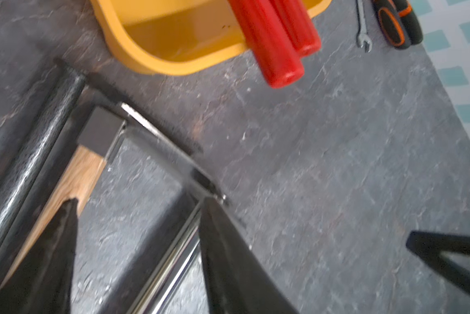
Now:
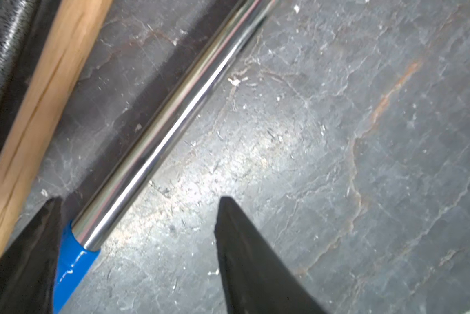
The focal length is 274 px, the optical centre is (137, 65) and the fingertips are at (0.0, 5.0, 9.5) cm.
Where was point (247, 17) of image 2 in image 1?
[169, 273]
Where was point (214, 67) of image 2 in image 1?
out of view
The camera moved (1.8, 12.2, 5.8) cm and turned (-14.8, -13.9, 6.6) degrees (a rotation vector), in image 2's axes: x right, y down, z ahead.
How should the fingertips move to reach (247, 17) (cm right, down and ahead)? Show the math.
In image 1: (169, 273)
Lens distortion: small, but non-square pixels can throw off triangulation
Estimated depth ≈ 16.7 cm
Right of the camera ≈ 6.7 cm
Down from the camera ≈ -2.7 cm
From the fingertips = (right, down, depth) - fingertips = (6.7, -2.7, 16.7) - (0.0, 5.0, 9.5) = (6.7, -7.7, 7.2) cm
Between the fingers? no
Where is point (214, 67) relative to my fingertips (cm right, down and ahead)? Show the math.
In image 1: out of view, so can't triangulate
Estimated depth ≈ 16.4 cm
Right of the camera = (x - centre x) × depth / focal length = (214 - 137) × 16.4 / 274 = 4.6 cm
Down from the camera = (y - centre y) × depth / focal length = (67 - 65) × 16.4 / 274 = 0.1 cm
From the fingertips = (right, down, depth) - fingertips = (4.6, 0.1, 16.4) - (0.0, 5.0, 9.5) = (4.6, -4.9, 6.9) cm
Between the fingers? no
